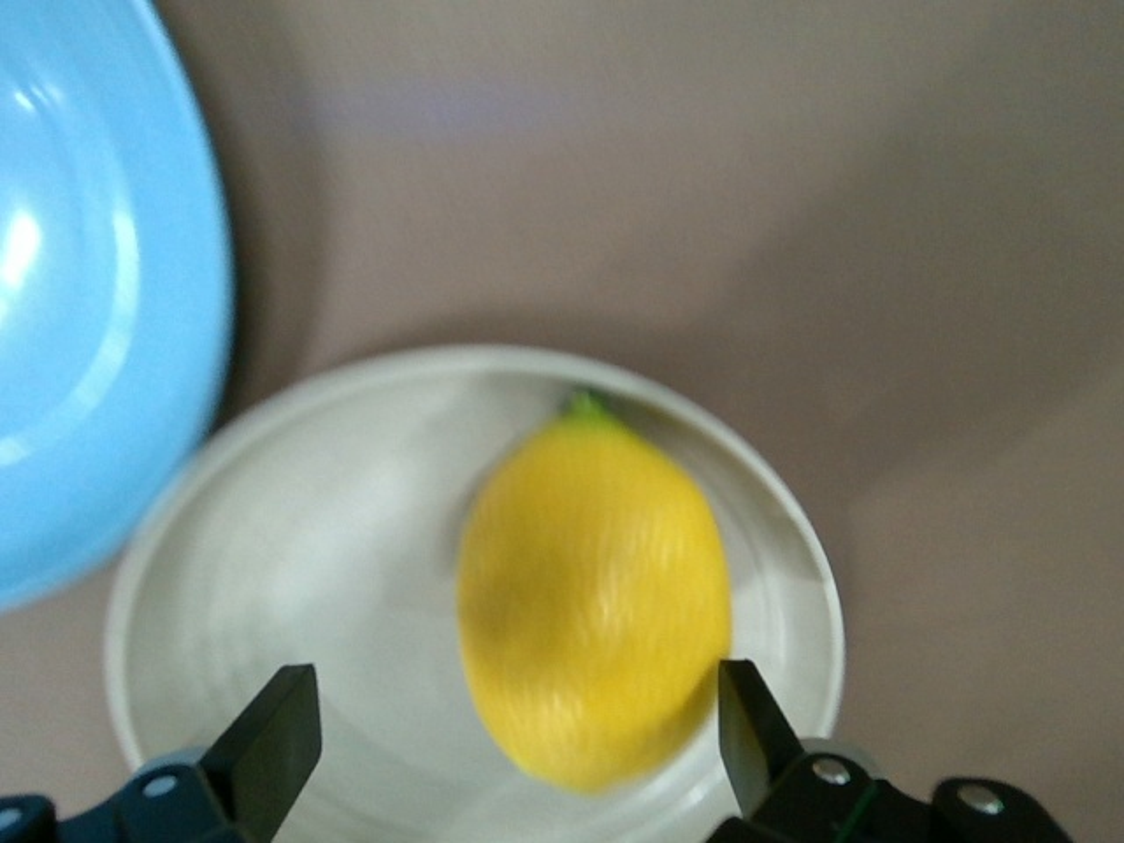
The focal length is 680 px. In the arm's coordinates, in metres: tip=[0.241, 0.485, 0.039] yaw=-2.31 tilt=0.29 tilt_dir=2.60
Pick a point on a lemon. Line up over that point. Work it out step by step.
Lemon: pixel (592, 608)
Spot straight below the gripper: (521, 671)
Gap right in the image ~ 0.015 m
Gap up in the image ~ 0.028 m
Image right, in the arm's axes = (cos(yaw), sin(yaw)) = (cos(-2.31), sin(-2.31)) = (-0.674, -0.739)
Image up, in the arm's axes = (-sin(yaw), cos(yaw)) = (0.739, -0.674)
Move = gap right * image right + gap up * image up = 0.015 * (-0.674, -0.739) + 0.028 * (0.739, -0.674) = (0.011, -0.030) m
Target = tip + move = (0.241, 0.485) + (0.011, -0.030) = (0.252, 0.455) m
Distance to move = sqrt(0.011**2 + (-0.030)**2) = 0.032 m
Lined up before the move (within 0.02 m)? 0.032 >= 0.02, so no
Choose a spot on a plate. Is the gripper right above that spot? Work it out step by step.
Plate: pixel (229, 529)
Spot straight below the gripper: (521, 671)
Gap right in the image ~ -0.076 m
Gap up in the image ~ 0.024 m
Image right, in the arm's axes = (cos(yaw), sin(yaw)) = (cos(-2.31), sin(-2.31)) = (-0.674, -0.739)
Image up, in the arm's axes = (-sin(yaw), cos(yaw)) = (0.739, -0.674)
Move = gap right * image right + gap up * image up = -0.076 * (-0.674, -0.739) + 0.024 * (0.739, -0.674) = (0.069, 0.040) m
Target = tip + move = (0.241, 0.485) + (0.069, 0.040) = (0.310, 0.525) m
Distance to move = sqrt(0.069**2 + 0.040**2) = 0.080 m
Lined up (within 0.02 m)? 0.080 >= 0.02, so no
